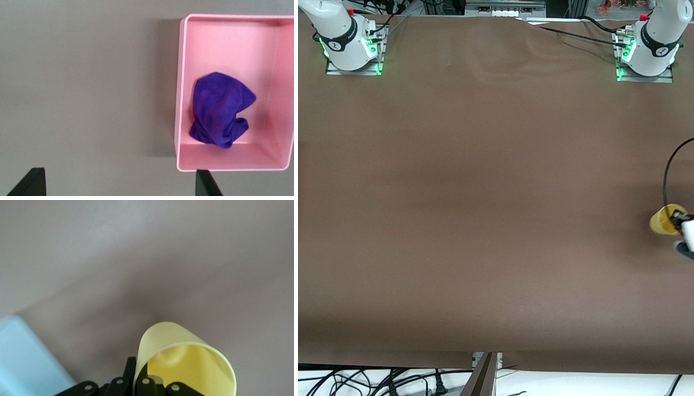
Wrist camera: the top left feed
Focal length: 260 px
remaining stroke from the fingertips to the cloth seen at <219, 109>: 37.7 centimetres
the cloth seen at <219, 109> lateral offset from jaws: 18.4 centimetres right
